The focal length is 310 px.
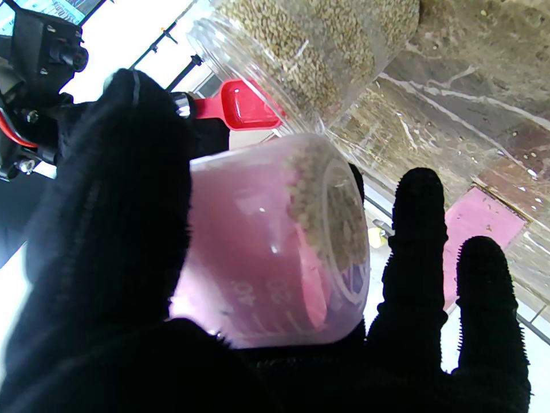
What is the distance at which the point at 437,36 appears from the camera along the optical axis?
0.508 ft

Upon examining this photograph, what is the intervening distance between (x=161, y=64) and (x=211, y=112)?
1.69 m

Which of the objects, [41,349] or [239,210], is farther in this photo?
[239,210]

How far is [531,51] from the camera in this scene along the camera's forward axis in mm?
118

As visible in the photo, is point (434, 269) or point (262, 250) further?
point (434, 269)

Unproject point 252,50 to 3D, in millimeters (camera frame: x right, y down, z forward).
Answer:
(-9, -68, 139)

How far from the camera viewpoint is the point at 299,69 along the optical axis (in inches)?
5.57

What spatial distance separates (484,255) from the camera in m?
0.12

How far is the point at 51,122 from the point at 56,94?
0.02 meters

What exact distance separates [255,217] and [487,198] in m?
0.24

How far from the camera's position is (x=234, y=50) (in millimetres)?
142

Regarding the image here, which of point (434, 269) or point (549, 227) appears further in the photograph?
point (549, 227)

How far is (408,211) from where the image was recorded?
12.2 cm

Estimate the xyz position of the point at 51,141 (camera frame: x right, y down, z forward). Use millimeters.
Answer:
(-154, -45, 235)

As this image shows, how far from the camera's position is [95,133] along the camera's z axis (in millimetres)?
65

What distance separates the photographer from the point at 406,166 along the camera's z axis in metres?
0.34

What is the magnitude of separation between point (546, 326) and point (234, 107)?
0.52 meters

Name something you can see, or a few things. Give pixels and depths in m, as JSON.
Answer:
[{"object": "cup", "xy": [283, 240], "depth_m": 0.080}]
